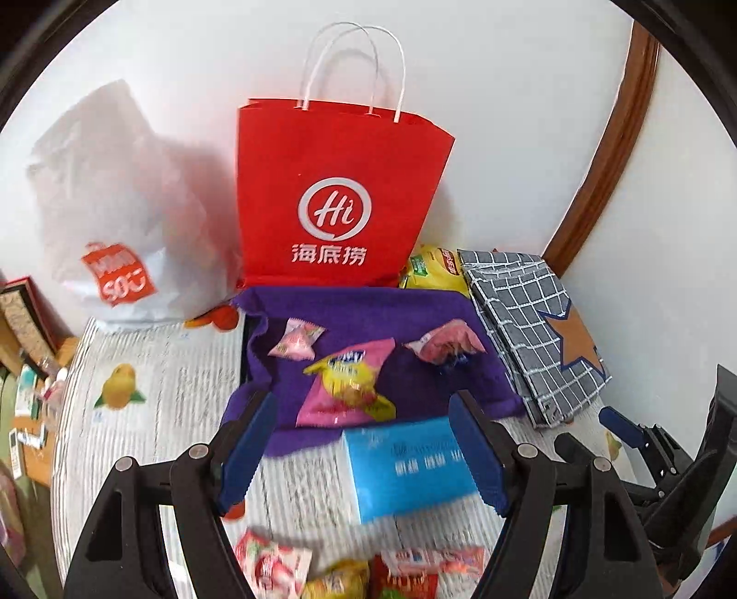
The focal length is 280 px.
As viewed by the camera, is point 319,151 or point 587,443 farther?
point 587,443

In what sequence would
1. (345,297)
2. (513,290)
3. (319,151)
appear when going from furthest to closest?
(513,290), (345,297), (319,151)

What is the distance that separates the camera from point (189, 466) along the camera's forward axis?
0.06 metres

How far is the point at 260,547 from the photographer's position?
0.18m

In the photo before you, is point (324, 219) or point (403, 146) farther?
point (324, 219)

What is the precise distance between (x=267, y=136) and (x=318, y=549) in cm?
40.0

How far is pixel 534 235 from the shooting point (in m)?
0.56

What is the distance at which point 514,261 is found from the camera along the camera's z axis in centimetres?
50.5

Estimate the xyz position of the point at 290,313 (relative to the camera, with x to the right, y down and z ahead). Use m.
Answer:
(-0.101, -0.010, 0.381)

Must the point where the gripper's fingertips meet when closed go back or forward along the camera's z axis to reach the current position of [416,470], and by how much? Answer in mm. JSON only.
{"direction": "forward", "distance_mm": 91}

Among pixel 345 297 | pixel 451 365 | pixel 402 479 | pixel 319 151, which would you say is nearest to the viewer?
pixel 402 479

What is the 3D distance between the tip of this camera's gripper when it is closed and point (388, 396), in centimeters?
21.1

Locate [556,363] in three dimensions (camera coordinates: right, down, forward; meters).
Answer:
(0.331, 0.073, 0.402)

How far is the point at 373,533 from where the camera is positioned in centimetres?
22.2

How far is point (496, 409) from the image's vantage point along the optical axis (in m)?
0.32

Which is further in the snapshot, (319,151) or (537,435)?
(537,435)

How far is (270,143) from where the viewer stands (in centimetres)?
22.9

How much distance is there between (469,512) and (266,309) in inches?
14.23

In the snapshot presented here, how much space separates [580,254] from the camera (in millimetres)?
538

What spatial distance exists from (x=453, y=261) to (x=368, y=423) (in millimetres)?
333

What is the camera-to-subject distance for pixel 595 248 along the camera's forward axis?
19.34 inches

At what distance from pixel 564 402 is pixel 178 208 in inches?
22.46

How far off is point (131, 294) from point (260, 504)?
0.28 metres

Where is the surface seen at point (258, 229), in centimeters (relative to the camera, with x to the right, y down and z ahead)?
(-12.4, -10.7, 30.7)

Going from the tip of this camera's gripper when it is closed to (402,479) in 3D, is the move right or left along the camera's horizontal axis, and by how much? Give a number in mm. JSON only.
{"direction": "right", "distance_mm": 34}

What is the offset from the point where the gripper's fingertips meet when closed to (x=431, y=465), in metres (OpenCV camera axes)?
(0.061, 0.096, 0.096)

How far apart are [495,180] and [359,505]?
0.53 metres
